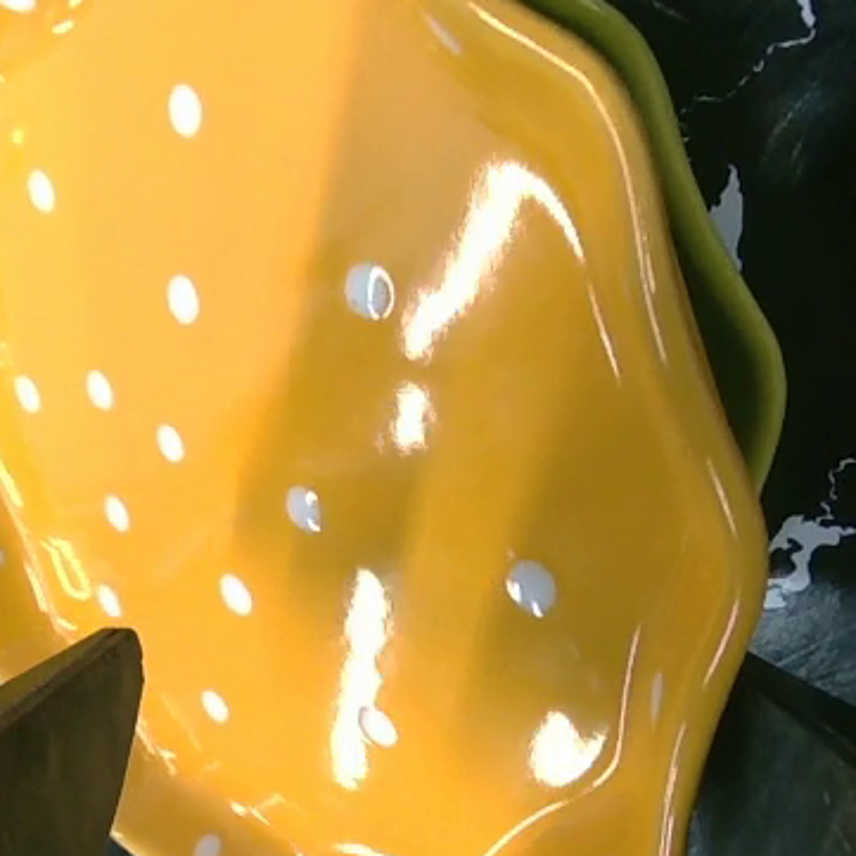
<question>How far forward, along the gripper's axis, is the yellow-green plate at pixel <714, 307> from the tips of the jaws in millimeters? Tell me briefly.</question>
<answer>Around 18 millimeters forward.</answer>
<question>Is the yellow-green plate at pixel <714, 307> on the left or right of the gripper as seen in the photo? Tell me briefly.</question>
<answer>Right, no doubt.</answer>
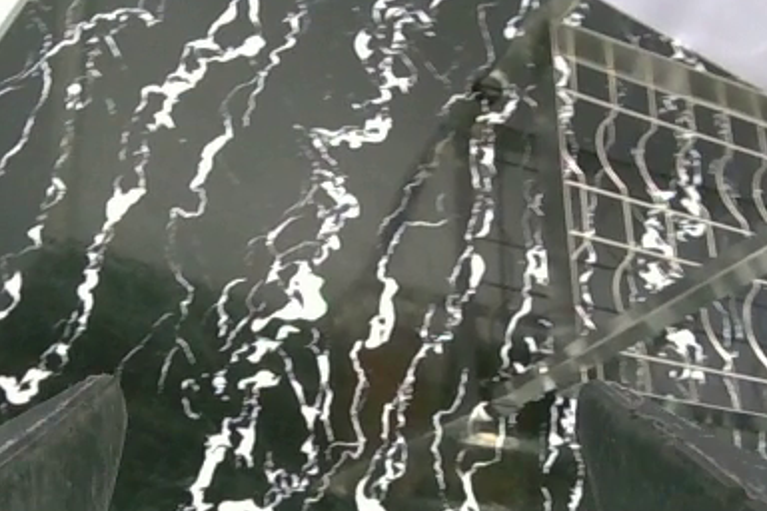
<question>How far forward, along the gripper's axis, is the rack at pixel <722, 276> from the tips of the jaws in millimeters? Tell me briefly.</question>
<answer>Around 148 millimeters forward.</answer>
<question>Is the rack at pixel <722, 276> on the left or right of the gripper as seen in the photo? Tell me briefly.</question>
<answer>Right, no doubt.</answer>
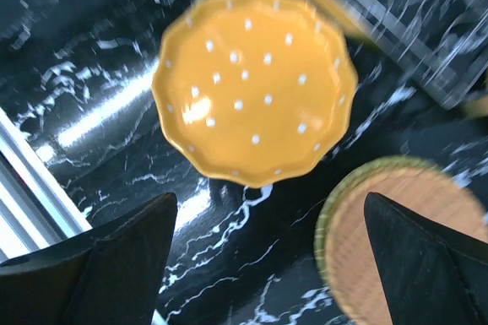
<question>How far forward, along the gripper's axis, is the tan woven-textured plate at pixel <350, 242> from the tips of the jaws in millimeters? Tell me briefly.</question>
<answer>Around 71 millimeters forward.</answer>
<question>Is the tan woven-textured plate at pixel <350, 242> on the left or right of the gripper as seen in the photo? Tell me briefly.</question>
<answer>Right, no doubt.</answer>
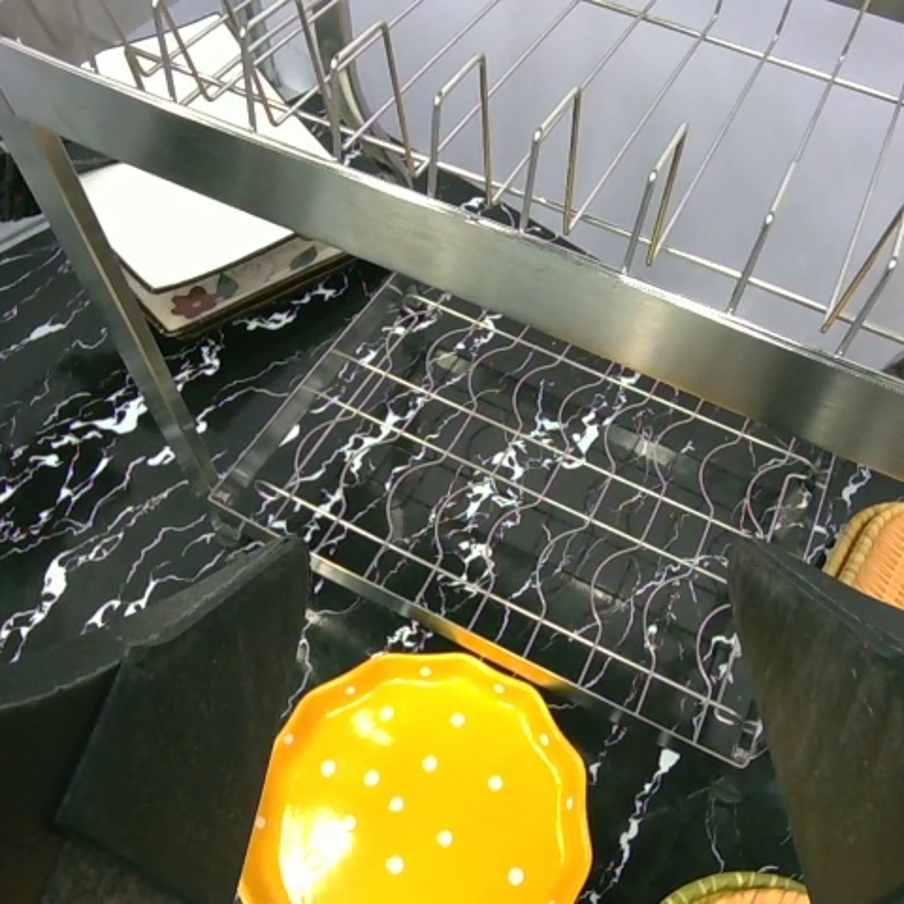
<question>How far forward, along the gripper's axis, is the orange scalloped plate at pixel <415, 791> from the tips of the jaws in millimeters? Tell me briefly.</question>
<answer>Around 48 millimeters forward.</answer>
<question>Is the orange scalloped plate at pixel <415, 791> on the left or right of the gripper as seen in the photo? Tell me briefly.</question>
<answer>Left, no doubt.</answer>
